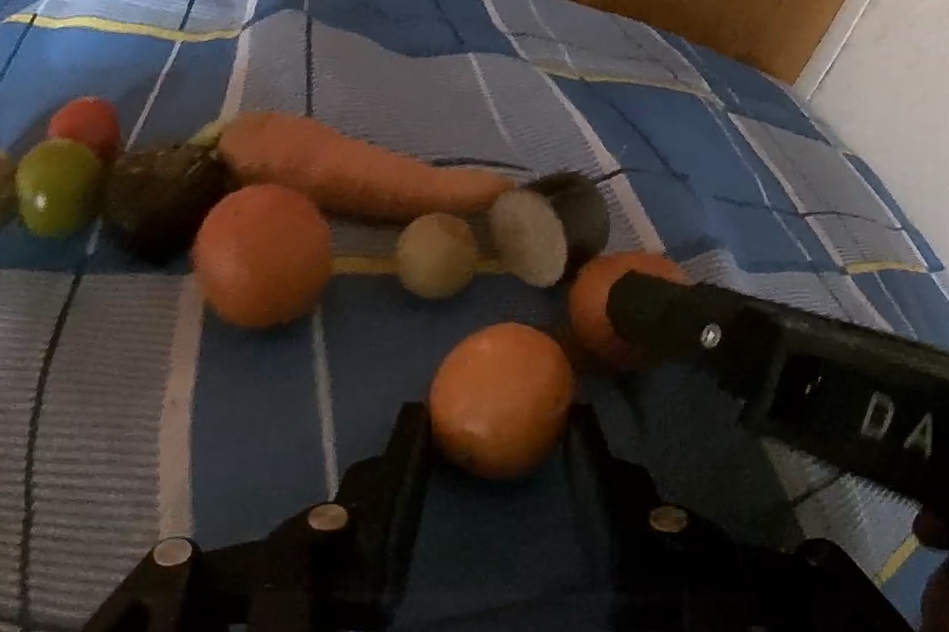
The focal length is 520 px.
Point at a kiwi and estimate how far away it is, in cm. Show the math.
Position in the image: (437, 255)
Edges: (427, 215), (446, 298)
Size in pixels = √((446 - 427)² + (298 - 215)²) = 85 px
True size ≈ 2.5 cm
Distance from the camera = focal length · true size / size in pixels = 520 · 2.5 / 85 = 15.3 cm
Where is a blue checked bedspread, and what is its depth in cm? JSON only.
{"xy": [76, 412], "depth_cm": 9.7}
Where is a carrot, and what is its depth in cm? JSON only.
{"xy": [348, 170], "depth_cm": 16.5}
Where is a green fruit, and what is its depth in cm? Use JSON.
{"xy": [59, 187], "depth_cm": 11.6}
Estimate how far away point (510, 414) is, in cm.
10.9
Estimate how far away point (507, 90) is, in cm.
25.7
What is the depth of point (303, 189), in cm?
16.0
